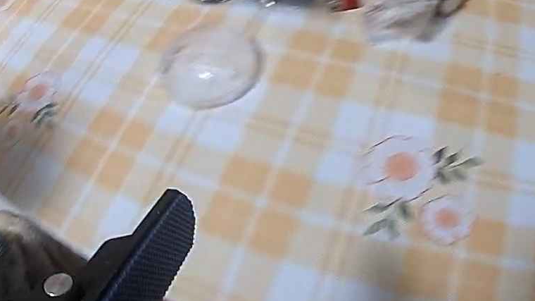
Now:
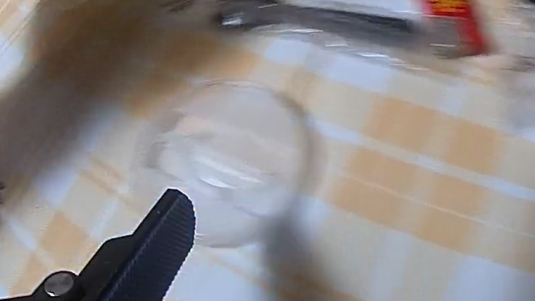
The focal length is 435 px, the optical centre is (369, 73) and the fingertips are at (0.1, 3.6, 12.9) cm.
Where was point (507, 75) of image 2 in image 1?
[366, 14]
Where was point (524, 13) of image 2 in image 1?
out of view
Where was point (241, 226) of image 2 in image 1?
[222, 96]
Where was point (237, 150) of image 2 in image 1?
[218, 59]
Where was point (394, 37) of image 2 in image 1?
[304, 1]
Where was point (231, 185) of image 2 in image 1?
[215, 76]
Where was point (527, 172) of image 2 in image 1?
[378, 61]
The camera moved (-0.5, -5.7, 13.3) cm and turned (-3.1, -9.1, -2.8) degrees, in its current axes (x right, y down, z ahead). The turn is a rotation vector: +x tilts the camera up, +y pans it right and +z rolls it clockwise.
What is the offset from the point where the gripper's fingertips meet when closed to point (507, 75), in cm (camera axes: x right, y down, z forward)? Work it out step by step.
In image 1: (366, 14)
Lens distortion: small
Without the rotation = (366, 14) rotated by (3.1, 9.1, 2.8) degrees = (439, -9)
Parallax in y = -9 - 75 = -84 px
Pixels from centre = -9 - 73 = -82 px
Depth = (focal length · move down - pixels from centre · move ahead) / parallax = (435 · (-5.7) - (-82) · 13.3) / (-84) = (-2479.5 - (-1090.6)) / (-84) = -1388.9 / (-84) = 16.5 cm
Right of the camera ≈ 5.5 cm
Down from the camera ≈ 0.1 cm
Offset = (right, down, depth) - fingertips = (5.5, 0.1, 16.5) - (0.1, 3.6, 12.9) = (5.4, -3.5, 3.6) cm
Between the fingers? no
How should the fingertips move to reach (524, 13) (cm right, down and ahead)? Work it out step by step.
In image 1: out of view, so can't triangulate
Depth ≈ 18.4 cm
Right of the camera ≈ 6.9 cm
Down from the camera ≈ -2.7 cm
Offset = (right, down, depth) - fingertips = (6.9, -2.7, 18.4) - (0.1, 3.6, 12.9) = (6.8, -6.3, 5.5) cm
Between the fingers? no
